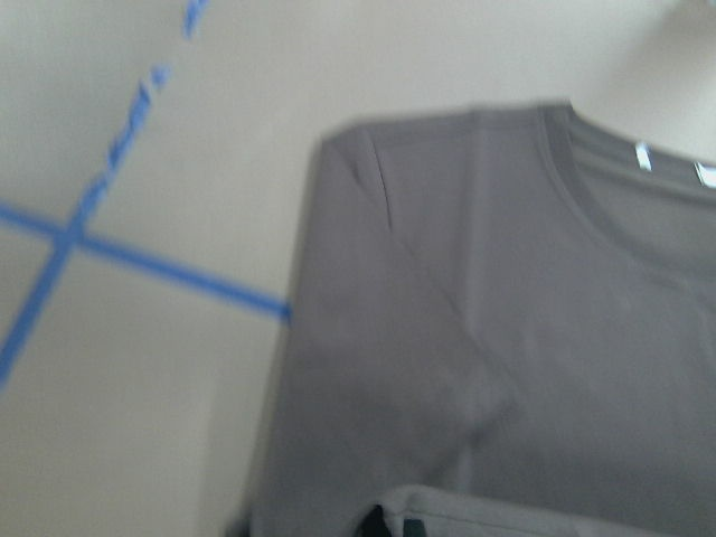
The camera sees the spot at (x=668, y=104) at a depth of 401mm.
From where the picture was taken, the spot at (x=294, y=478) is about 254mm away.
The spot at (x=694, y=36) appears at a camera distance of 435mm.
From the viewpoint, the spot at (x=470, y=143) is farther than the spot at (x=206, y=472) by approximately 98mm.
